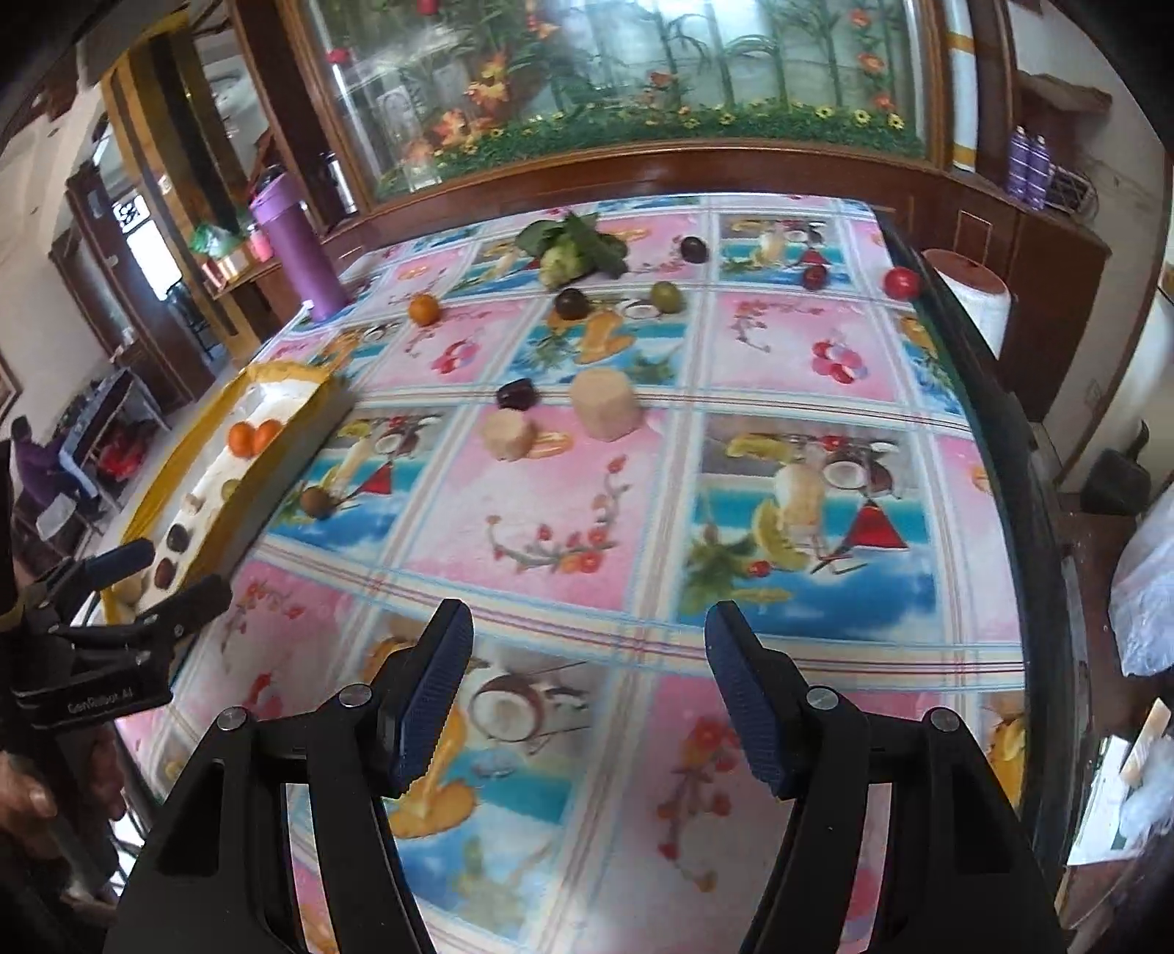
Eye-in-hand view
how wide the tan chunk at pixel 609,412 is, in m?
about 0.033 m
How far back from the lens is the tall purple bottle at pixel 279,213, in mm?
about 396 mm
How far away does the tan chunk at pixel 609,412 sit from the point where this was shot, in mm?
about 236 mm
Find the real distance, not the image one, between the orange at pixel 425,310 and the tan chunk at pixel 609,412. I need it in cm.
about 26.3 cm
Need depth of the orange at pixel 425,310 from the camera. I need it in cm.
about 39.2 cm
